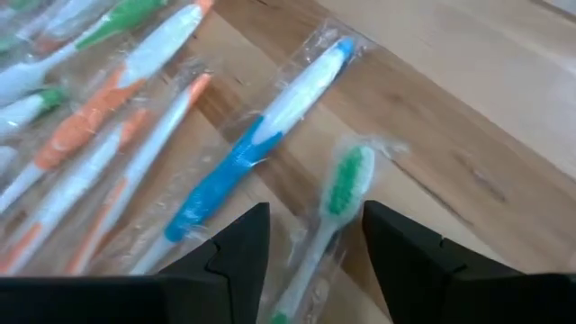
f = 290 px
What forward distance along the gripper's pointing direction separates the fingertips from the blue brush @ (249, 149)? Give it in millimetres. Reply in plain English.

The along-axis distance from the fingertips to the blue brush @ (249, 149) works out to 19 mm.

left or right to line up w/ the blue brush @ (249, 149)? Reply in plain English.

The lateral correction needed for the blue brush @ (249, 149) is to the left.

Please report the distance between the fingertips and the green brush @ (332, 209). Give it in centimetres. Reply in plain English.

Distance from the claw tips to the green brush @ (332, 209) is estimated at 0.4 cm.

